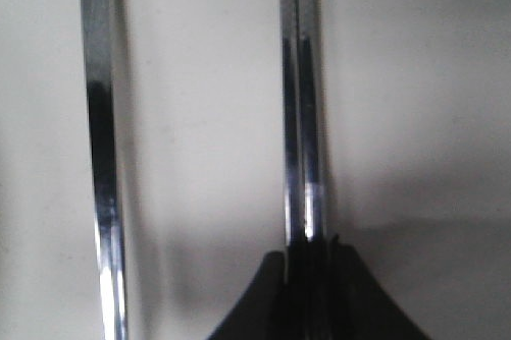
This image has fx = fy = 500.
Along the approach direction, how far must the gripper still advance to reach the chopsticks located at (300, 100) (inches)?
0.9 inches
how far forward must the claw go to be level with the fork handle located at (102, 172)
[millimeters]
25 millimeters
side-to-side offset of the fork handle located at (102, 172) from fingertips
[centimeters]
left by 5.6 centimeters
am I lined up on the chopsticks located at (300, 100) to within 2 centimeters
no
